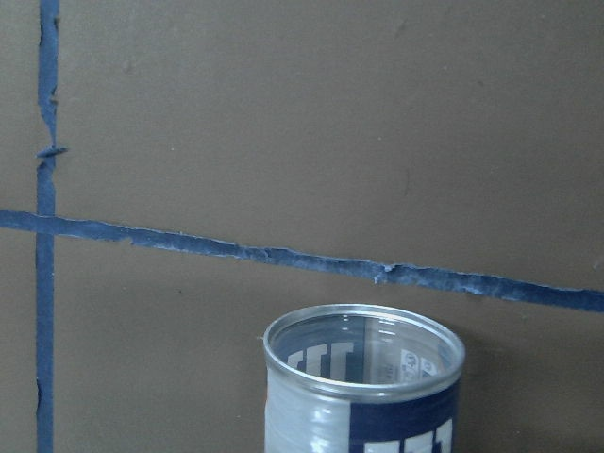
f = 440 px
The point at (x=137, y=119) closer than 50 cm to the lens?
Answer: Yes
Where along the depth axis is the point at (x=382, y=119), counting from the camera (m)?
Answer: Approximately 0.194 m
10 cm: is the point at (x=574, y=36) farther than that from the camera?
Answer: Yes
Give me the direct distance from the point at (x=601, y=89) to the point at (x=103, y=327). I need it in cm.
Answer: Approximately 25.7 cm
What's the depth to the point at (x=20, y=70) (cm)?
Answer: Approximately 21.3 cm
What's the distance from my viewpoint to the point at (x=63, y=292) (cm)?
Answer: Approximately 22.8 cm
